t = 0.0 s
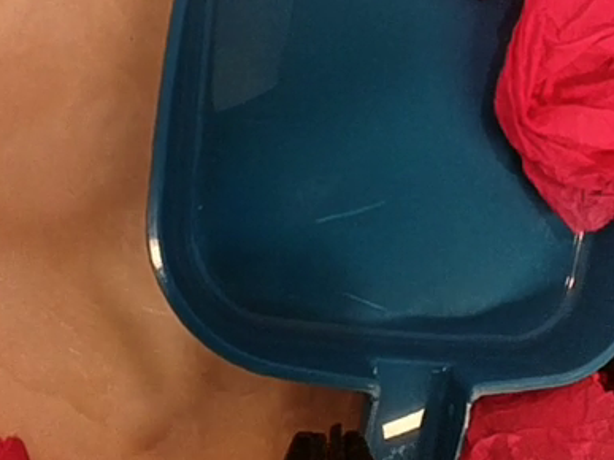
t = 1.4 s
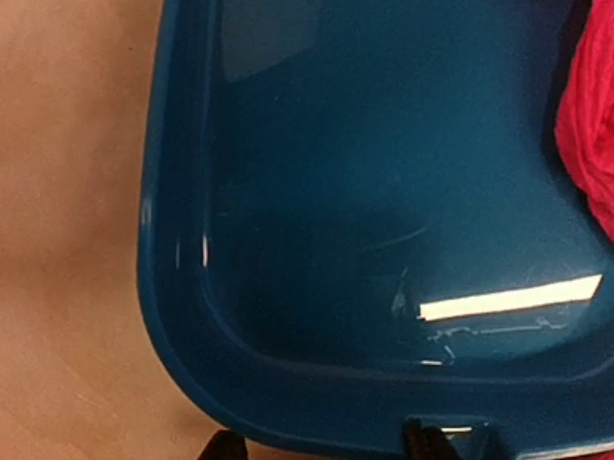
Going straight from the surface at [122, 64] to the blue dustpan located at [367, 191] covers 0.056 m.
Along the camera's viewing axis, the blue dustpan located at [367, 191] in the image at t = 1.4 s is 0.107 m out.
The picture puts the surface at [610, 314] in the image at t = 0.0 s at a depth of 0.121 m.
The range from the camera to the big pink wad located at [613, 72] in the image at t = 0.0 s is 0.116 m.
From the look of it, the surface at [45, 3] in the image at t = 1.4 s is 0.107 m from the camera.
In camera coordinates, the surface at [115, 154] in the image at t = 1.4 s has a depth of 0.109 m.
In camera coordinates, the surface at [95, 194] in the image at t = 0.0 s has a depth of 0.121 m.
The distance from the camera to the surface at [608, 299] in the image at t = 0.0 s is 0.123 m.
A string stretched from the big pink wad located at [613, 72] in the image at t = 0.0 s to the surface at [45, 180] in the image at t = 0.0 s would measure 0.136 m.
